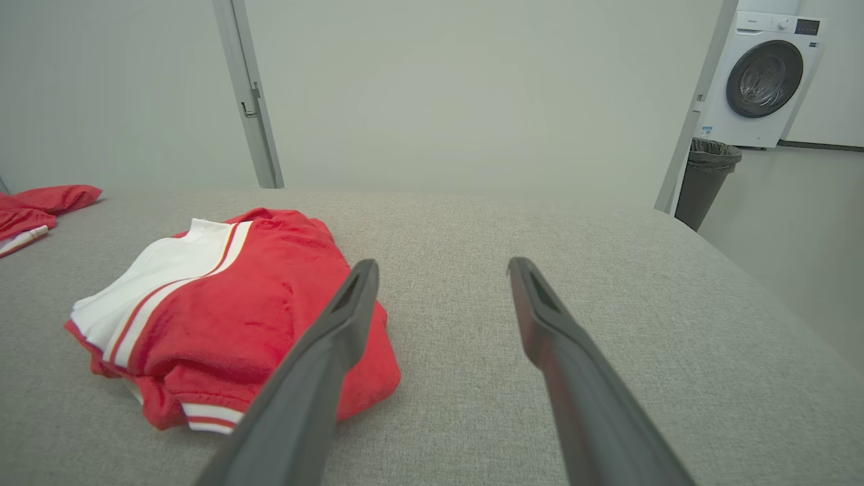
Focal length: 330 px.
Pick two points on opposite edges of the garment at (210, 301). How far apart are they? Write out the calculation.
Physical size ≈ 17.2 cm
Opposite edges: (137, 385), (291, 210)
Apparent size = sqrt((291 - 137)^2 + (385 - 210)^2) = 233 px
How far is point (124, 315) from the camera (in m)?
0.194
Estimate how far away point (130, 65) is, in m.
0.735
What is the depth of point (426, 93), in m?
0.706
